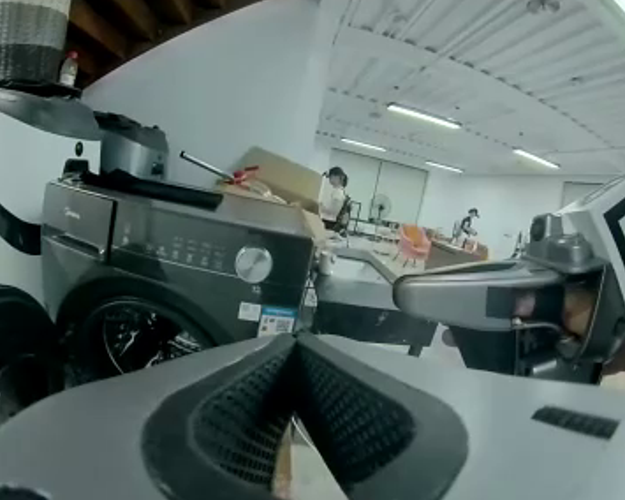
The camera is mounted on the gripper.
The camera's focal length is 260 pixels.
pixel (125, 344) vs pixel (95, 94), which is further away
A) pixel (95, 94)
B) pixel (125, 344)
A
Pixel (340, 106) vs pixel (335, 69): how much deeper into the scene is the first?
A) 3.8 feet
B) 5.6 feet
A
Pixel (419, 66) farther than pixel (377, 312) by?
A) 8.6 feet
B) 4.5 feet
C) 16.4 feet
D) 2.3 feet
B
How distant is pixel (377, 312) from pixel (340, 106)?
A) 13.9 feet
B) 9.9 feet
A
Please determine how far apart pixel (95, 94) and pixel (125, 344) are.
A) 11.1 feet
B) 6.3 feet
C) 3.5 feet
B
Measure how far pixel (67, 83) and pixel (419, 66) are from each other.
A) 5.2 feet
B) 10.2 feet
B
